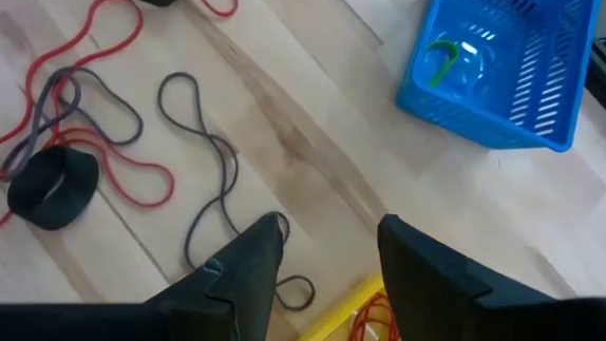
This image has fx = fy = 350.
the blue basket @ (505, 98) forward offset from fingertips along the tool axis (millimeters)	185
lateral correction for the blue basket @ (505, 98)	right
